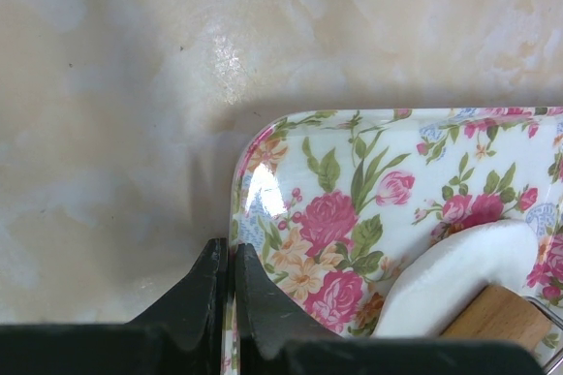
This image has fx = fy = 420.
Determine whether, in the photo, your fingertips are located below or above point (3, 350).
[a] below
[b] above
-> b
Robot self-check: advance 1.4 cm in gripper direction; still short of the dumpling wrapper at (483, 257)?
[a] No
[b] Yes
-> b
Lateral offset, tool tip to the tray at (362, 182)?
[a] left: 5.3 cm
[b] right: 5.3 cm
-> b
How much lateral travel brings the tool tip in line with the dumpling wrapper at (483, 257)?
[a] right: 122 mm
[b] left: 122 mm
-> a
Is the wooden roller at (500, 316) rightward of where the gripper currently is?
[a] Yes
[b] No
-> a
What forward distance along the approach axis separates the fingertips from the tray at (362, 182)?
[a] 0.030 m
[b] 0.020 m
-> a
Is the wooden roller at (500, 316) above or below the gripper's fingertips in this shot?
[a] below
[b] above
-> a
